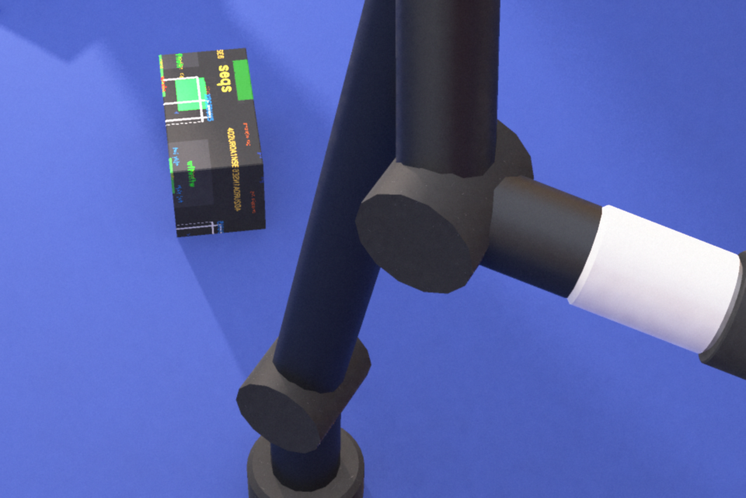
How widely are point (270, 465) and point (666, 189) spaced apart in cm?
43.1

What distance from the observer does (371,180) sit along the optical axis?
844 mm

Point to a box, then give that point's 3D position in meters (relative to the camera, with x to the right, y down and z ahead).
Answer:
(213, 142), at (-0.123, -0.081, 1.261)

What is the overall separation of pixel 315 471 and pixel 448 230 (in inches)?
15.22

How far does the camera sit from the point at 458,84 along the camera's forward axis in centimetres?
72.9

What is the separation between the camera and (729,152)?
137.1 cm

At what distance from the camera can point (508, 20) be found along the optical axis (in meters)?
1.476

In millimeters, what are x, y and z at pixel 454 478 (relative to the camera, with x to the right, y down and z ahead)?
(58, 161, 1152)

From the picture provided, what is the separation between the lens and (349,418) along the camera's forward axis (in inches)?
46.63

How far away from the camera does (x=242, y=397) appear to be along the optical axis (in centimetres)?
103.1

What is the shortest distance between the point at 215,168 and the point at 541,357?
28.3 cm

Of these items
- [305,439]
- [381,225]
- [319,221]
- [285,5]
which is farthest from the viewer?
[285,5]

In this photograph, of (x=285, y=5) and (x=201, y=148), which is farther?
(x=285, y=5)

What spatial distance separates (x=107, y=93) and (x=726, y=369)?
2.515 ft

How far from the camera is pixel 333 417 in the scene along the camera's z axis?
1.028m

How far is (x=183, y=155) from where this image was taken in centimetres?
125.1

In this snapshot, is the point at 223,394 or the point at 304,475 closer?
the point at 304,475

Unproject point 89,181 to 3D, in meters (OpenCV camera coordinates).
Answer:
(-0.230, -0.055, 1.333)
